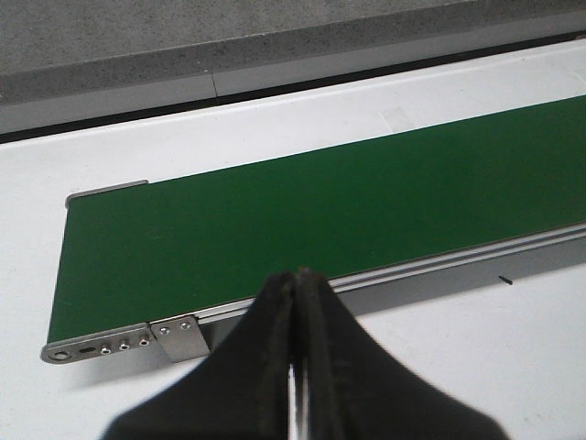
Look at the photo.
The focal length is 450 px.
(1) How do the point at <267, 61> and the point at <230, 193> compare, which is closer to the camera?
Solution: the point at <230, 193>
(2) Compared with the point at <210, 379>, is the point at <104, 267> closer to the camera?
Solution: no
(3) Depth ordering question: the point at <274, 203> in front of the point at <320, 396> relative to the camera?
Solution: no
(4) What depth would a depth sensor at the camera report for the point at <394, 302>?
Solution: about 16.3 inches
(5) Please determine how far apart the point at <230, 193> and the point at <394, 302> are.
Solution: about 7.2 inches
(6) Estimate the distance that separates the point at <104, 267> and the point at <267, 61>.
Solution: about 13.6 inches
